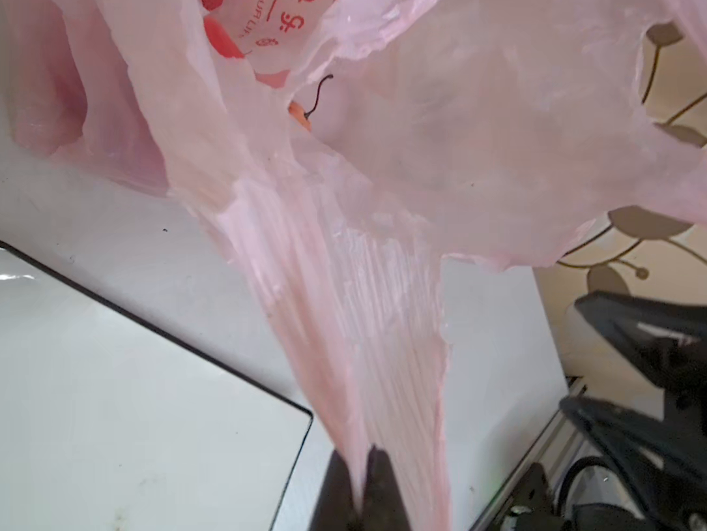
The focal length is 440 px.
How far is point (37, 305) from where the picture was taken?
0.748 feet

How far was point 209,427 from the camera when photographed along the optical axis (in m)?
0.286

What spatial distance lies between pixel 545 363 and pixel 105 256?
57.2 cm

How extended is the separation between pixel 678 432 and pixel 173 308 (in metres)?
0.266

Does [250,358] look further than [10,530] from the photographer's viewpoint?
Yes

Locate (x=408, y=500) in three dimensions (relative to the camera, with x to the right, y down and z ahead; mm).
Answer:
(15, 58, 122)

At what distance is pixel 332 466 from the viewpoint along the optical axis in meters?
0.090

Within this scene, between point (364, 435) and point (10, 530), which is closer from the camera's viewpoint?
point (364, 435)

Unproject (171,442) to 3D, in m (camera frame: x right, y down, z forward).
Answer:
(-0.107, 0.096, 0.270)

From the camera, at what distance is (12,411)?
0.728ft

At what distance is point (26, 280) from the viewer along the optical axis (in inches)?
8.78

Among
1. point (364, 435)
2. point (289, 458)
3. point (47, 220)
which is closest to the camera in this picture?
point (364, 435)

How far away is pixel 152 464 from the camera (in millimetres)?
262

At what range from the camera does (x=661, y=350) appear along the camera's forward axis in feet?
0.660

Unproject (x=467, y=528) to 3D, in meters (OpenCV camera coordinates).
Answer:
(0.114, 0.240, 0.451)

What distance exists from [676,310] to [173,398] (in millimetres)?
264

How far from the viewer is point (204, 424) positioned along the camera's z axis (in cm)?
28.4

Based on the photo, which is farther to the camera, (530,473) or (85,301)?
(530,473)

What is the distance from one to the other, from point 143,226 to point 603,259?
637 millimetres

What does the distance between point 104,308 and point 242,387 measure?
9.8 cm

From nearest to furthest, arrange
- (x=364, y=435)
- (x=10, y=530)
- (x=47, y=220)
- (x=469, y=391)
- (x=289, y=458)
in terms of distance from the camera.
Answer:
(x=364, y=435)
(x=10, y=530)
(x=47, y=220)
(x=289, y=458)
(x=469, y=391)

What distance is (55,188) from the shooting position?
0.254m

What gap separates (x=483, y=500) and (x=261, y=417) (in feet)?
0.955
